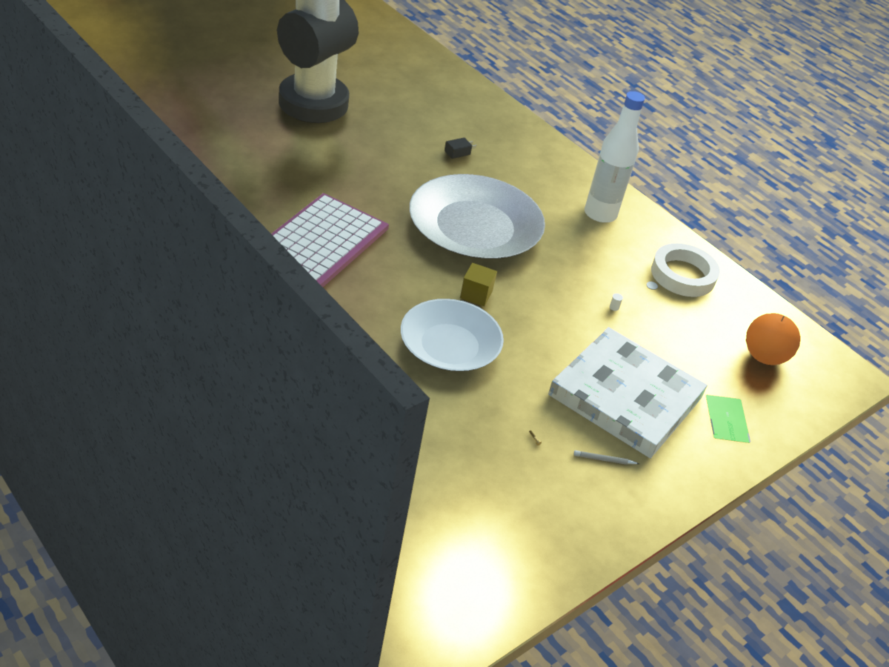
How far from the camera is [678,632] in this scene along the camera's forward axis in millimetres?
2051

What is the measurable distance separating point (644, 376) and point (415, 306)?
347mm

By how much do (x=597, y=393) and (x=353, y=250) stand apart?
0.453 meters

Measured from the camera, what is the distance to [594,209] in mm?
1811

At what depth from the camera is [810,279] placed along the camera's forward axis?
295.8 centimetres

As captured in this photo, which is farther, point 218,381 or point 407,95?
point 407,95

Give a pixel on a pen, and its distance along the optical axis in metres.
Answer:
(604, 458), 1.414 metres

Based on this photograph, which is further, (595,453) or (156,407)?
(595,453)

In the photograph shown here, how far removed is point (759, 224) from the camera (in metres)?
3.119

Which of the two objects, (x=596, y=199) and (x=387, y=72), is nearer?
(x=596, y=199)

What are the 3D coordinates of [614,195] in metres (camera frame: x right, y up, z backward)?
(0.288, 0.234, -1.783)

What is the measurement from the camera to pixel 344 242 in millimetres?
1658

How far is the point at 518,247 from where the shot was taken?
1709 mm

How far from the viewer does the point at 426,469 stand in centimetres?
136.4

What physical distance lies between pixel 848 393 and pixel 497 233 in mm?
604

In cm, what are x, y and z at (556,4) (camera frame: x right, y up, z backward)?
(42.8, 125.2, -401.2)

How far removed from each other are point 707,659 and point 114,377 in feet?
4.353

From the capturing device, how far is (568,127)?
132.61 inches
